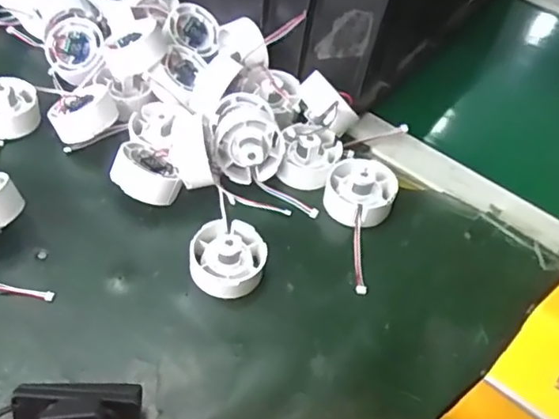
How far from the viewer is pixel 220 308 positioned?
391 millimetres

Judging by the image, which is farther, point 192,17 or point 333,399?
point 192,17

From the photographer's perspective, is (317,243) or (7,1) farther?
(7,1)

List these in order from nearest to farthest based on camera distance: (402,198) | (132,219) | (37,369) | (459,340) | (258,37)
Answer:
1. (37,369)
2. (459,340)
3. (132,219)
4. (402,198)
5. (258,37)

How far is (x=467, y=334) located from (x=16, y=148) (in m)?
0.39

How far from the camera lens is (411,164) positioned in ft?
1.66

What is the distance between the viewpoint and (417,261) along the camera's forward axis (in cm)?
43.7

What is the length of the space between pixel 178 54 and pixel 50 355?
0.29m

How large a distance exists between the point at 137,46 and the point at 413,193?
10.20 inches

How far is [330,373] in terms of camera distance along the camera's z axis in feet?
1.20

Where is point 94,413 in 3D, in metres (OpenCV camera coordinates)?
(-0.098, 0.108, 0.277)

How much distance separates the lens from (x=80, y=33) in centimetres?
52.4

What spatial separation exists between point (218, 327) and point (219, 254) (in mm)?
53

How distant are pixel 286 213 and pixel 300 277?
5.8 cm

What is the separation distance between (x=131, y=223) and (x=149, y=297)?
0.226 ft

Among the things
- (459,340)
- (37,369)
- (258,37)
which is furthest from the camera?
(258,37)

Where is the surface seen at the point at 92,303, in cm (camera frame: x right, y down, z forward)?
(-13.2, 6.6, 37.8)

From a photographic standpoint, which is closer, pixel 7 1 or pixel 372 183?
pixel 372 183

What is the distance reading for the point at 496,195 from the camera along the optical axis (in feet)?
1.63

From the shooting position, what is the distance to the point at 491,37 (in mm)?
833

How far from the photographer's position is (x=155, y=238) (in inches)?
16.66

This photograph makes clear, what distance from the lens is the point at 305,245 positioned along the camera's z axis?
0.44 meters

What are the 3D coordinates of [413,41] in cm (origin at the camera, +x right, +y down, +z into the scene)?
(12.3, -15.4, 56.8)
